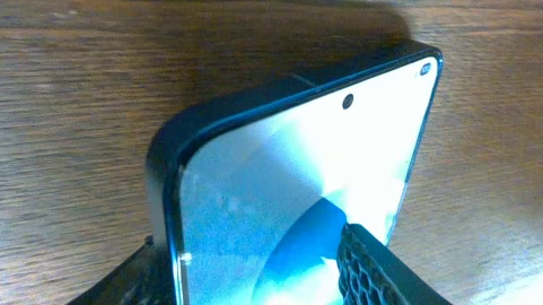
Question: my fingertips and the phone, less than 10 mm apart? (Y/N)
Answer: N.

